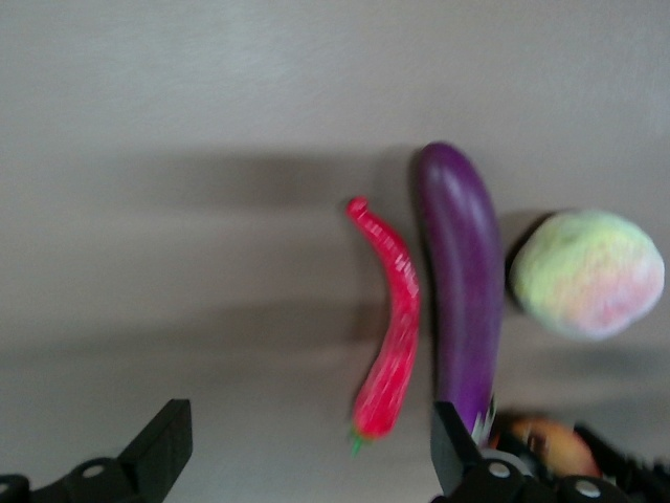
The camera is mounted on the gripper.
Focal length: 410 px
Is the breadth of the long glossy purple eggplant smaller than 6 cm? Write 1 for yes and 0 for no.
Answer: 1
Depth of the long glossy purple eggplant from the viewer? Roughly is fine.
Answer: 22 cm
